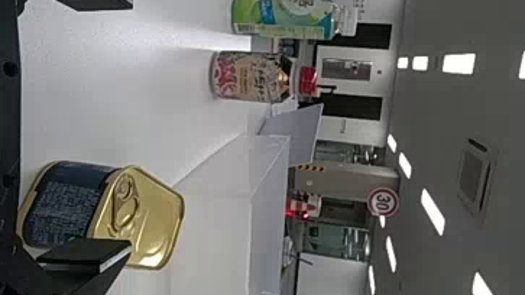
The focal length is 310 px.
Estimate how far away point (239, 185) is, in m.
0.338
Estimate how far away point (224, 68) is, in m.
0.400
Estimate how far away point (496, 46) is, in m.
3.650
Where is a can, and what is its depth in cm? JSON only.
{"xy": [90, 201], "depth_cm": 16.5}
